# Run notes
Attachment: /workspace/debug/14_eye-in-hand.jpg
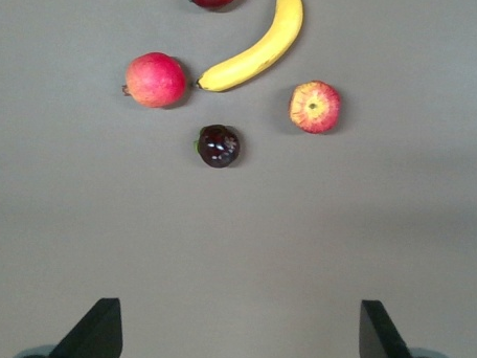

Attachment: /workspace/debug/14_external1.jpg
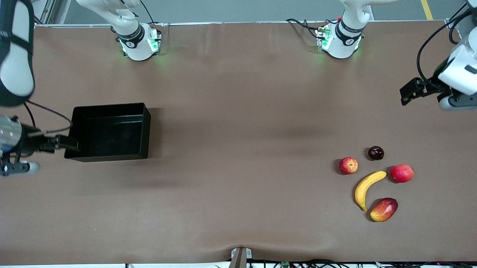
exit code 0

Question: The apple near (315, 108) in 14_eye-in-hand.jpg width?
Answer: 6.7 cm

